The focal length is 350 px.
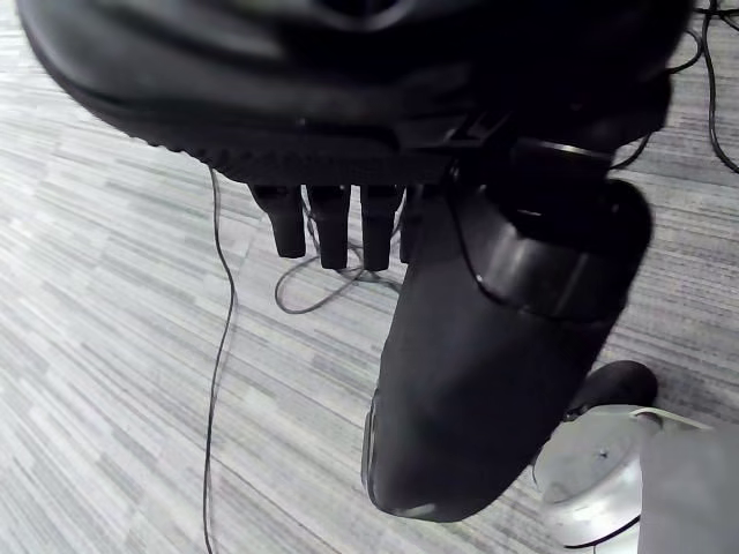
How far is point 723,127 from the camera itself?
20.94 inches

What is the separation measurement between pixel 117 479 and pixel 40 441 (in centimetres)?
34.9

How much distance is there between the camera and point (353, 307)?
2.194 ft

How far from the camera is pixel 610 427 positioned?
0.827ft

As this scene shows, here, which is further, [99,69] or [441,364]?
[441,364]

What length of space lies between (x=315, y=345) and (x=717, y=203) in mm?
695

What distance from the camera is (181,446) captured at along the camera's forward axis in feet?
2.512

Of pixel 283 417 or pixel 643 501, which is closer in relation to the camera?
pixel 643 501

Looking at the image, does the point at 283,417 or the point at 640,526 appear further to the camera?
the point at 283,417

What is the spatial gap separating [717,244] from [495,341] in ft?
2.128

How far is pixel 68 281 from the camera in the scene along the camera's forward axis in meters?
1.051

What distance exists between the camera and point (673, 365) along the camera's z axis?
1.623 feet

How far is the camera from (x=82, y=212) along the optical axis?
3.593 ft

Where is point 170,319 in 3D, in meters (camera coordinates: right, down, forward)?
(-0.520, 0.071, 0.856)

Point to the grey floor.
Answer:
(128, 347)

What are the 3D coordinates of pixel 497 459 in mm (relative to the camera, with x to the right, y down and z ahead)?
(27, 41, 84)

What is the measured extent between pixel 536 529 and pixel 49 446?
1.209 metres

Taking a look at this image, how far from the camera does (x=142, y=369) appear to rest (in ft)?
2.816
